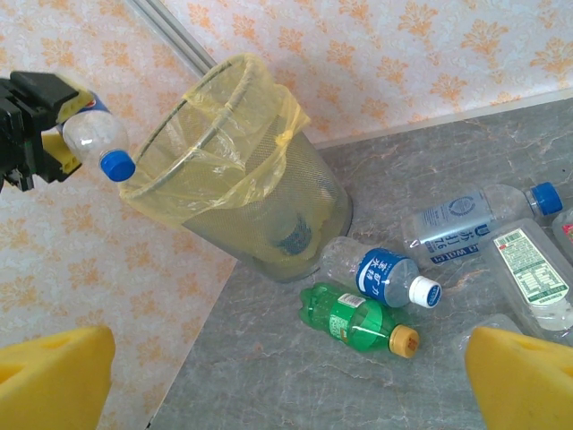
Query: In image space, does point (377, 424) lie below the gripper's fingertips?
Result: Yes.
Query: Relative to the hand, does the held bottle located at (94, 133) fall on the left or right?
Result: Left.
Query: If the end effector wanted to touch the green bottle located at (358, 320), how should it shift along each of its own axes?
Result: Right 76 millimetres, down 206 millimetres and forward 229 millimetres.
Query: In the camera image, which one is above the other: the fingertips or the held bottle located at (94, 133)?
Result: The held bottle located at (94, 133).
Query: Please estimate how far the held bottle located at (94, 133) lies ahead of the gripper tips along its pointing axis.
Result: 288 millimetres.
